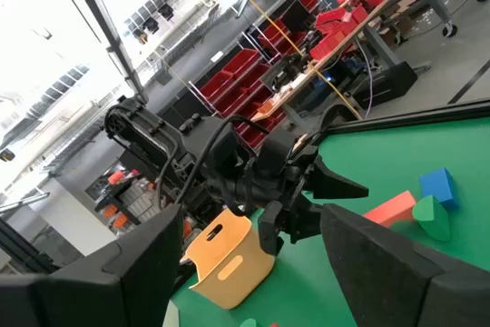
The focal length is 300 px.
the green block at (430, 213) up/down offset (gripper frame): 4 inches down
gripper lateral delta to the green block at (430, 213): 8 inches right
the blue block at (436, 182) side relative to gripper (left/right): right
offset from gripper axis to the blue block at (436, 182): 9 inches right and 3 inches down
